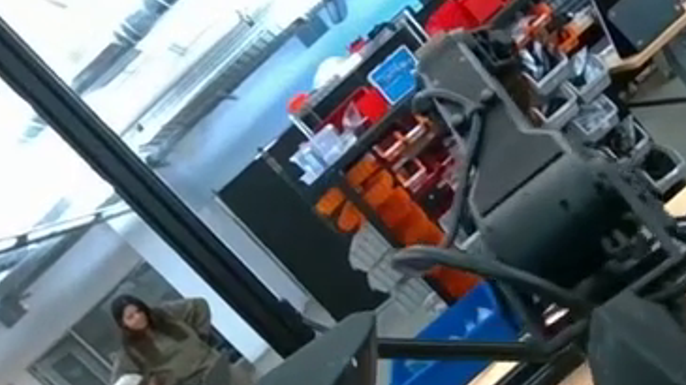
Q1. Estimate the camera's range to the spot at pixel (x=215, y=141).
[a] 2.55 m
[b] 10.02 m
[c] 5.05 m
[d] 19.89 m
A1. c

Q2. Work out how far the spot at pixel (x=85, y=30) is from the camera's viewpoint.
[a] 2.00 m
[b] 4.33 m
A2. b

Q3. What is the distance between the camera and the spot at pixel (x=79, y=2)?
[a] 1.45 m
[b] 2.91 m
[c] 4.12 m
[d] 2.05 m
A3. c

